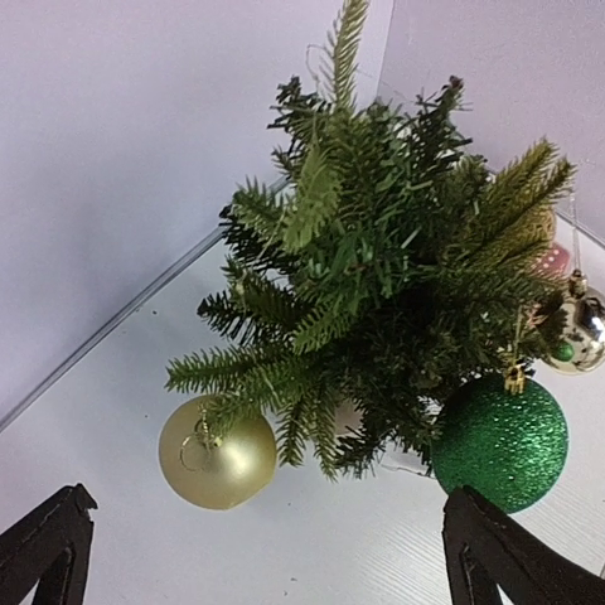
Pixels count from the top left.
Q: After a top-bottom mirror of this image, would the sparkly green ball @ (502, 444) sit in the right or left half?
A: Right.
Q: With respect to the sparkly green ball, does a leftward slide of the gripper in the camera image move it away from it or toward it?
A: Away from it.
